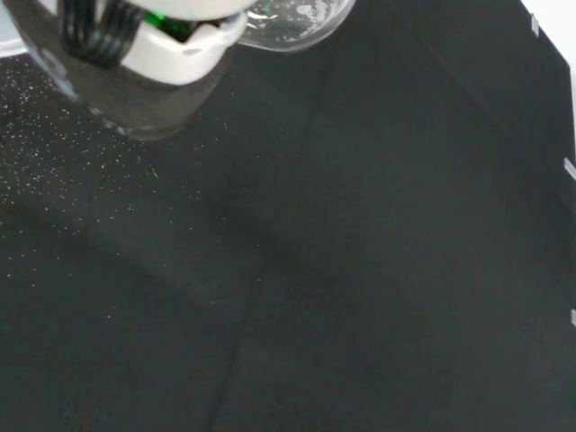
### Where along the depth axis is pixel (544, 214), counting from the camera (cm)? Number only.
73

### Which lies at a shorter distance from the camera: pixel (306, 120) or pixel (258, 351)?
pixel (258, 351)

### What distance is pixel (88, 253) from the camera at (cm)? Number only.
31

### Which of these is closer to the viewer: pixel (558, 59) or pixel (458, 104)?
pixel (458, 104)

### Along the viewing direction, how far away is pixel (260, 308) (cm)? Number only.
37

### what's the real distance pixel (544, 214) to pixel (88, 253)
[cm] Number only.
61

